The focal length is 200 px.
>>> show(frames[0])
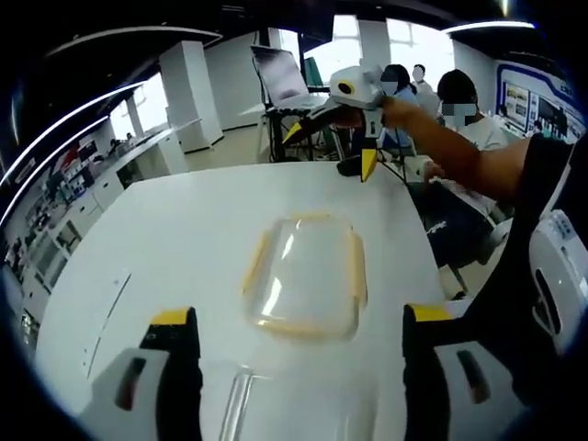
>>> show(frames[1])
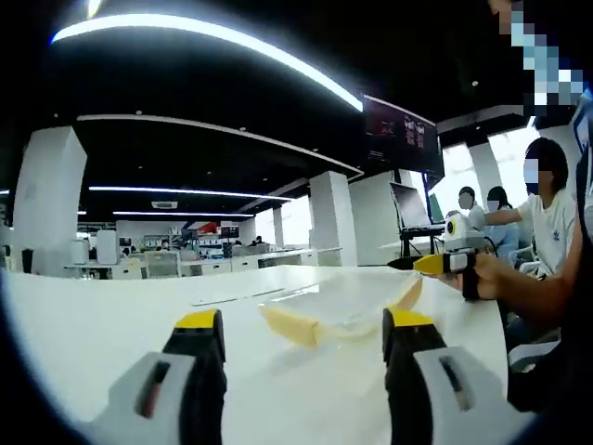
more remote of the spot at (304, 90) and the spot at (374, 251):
The spot at (374, 251)
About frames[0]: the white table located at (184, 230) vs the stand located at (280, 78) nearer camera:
The white table
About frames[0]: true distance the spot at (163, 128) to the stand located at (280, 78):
200.5 in
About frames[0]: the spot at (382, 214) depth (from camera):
13.2 in
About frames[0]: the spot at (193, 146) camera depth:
134.1 in
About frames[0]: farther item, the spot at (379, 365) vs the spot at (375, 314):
The spot at (375, 314)
